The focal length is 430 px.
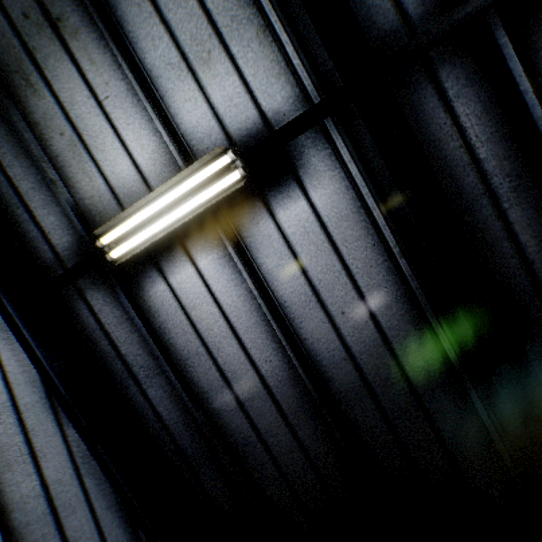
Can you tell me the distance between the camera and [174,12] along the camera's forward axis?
4193 millimetres

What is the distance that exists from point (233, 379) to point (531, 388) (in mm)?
2997

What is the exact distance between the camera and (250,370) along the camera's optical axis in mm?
4733

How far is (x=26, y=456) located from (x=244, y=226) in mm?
3039

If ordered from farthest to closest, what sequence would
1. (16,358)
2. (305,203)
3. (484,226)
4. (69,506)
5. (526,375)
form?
(16,358) > (69,506) > (305,203) > (484,226) > (526,375)

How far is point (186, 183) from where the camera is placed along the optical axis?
3.98m

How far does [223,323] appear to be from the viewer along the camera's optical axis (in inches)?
186

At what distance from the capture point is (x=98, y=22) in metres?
4.35

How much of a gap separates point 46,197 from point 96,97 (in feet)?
4.15

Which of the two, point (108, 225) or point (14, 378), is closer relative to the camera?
point (108, 225)

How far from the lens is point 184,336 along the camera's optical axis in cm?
493

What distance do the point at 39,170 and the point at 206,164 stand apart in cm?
226

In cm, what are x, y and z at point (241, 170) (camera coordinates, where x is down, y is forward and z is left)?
(-85, 378, 23)

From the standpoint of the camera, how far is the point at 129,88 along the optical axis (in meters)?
4.51

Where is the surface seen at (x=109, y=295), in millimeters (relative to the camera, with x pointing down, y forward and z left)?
(290, 5141, 1787)

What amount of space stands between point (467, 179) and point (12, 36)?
474cm

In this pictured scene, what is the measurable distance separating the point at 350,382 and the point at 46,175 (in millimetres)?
3878

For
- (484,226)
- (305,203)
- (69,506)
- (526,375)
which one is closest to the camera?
(526,375)

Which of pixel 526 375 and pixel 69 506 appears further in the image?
pixel 69 506

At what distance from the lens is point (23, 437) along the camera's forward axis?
4.48 meters

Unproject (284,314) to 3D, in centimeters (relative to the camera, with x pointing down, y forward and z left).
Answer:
(46, 445, -16)

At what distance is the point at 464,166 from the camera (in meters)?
3.58

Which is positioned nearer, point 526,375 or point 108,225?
point 526,375
